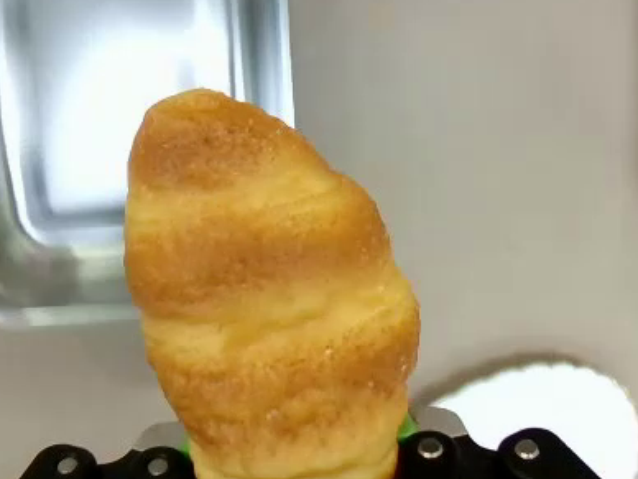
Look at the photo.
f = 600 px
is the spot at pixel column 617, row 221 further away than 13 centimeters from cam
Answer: yes
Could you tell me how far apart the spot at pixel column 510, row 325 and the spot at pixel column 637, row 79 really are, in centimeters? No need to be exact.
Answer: 15 centimeters
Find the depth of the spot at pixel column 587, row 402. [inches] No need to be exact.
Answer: 13 inches
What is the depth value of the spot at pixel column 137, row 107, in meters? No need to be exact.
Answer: 0.23 meters
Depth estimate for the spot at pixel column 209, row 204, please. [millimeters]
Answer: 93 millimeters
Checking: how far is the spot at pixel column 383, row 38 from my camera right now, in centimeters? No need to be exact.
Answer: 25 centimeters
